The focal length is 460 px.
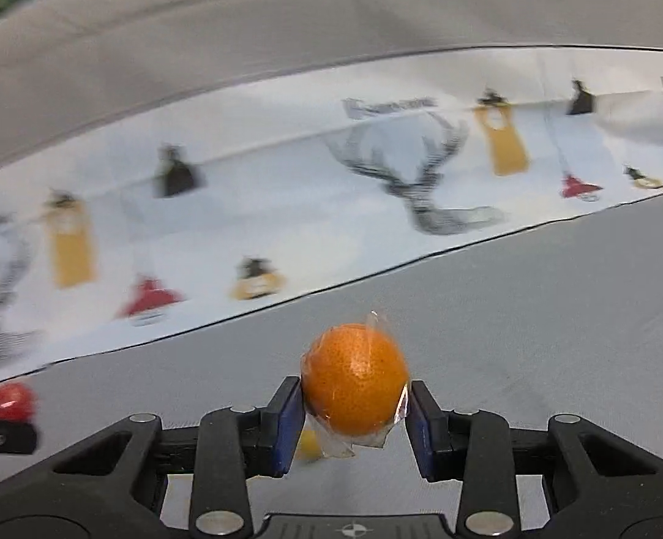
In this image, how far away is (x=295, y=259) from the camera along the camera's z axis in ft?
1.786

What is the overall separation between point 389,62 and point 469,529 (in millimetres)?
604

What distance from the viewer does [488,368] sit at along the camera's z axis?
14.06 inches

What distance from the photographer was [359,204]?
1.919ft

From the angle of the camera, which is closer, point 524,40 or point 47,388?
point 47,388

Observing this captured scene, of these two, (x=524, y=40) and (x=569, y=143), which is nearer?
(x=524, y=40)

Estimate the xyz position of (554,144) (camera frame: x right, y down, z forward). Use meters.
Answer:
(0.337, -0.193, 0.623)

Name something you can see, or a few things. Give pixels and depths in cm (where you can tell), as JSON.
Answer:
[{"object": "red fruit", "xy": [13, 402]}, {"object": "orange fruit", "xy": [355, 387], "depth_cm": 12.5}]

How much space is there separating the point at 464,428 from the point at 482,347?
30.3cm

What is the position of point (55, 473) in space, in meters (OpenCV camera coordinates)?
(-0.049, 0.035, 0.064)

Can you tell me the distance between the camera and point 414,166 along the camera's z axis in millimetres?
595

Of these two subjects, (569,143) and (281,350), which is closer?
(281,350)

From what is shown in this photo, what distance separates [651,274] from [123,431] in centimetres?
51.5

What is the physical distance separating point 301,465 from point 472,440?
10.06 inches

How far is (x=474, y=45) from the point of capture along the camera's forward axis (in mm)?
576

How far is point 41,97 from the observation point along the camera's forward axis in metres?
0.495

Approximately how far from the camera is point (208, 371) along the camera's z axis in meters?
0.416

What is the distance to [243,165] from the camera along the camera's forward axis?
0.560 metres
